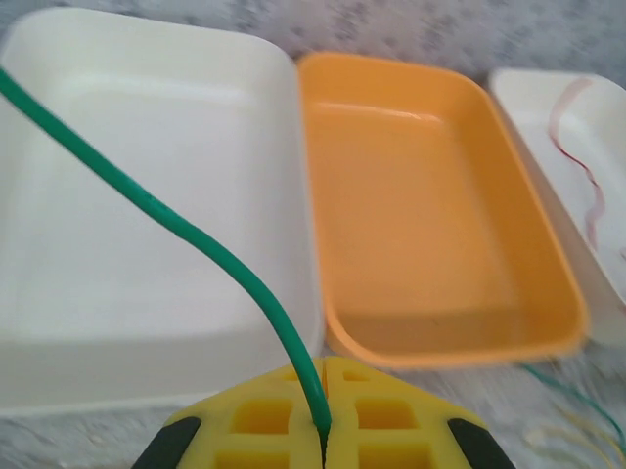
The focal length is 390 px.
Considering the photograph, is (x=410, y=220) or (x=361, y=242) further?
(x=410, y=220)

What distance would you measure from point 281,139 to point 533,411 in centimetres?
37.0

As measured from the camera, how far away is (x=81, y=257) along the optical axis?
1.063 ft

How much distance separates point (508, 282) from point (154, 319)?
0.35m

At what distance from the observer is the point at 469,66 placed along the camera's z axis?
1.724ft

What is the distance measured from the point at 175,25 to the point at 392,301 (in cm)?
35.2

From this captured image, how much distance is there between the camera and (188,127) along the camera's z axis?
420 millimetres

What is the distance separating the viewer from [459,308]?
0.39 metres

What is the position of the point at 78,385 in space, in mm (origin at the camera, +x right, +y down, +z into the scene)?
(-163, 103, 259)

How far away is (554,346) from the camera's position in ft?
1.02

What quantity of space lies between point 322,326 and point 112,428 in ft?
0.55

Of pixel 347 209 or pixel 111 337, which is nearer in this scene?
pixel 111 337

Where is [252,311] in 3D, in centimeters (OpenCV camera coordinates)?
(-5.6, 6.6, 33.4)

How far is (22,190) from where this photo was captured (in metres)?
0.33

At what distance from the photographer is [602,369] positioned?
1.306ft

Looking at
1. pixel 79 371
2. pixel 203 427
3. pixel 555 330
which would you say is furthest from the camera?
pixel 555 330

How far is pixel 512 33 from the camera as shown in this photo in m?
0.49

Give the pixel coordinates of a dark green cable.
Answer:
(197,235)
